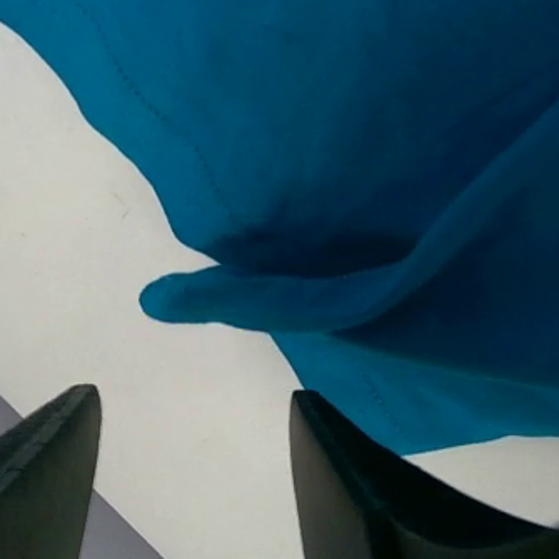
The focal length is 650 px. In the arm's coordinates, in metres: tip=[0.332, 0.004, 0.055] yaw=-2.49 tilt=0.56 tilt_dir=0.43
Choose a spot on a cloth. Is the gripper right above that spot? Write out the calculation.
Cloth: at (453, 141)
Going straight down, the gripper lands at: (276, 296)
Error right in the image ≈ 0.034 m
Error up in the image ≈ 0.058 m
Image right, in the arm's axes = (cos(yaw), sin(yaw)) = (cos(-2.49), sin(-2.49)) = (-0.795, -0.606)
Image up, in the arm's axes = (-sin(yaw), cos(yaw)) = (0.606, -0.795)
Move = error right * image right + error up * image up = 0.034 * (-0.795, -0.606) + 0.058 * (0.606, -0.795) = (0.008, -0.067) m
Target = tip + move = (0.332, 0.004) + (0.008, -0.067) = (0.340, -0.063) m
Length of the move = sqrt(0.008^2 + (-0.067)^2) = 0.067 m
Lined up (within 0.02 m)? 0.067 >= 0.02, so no
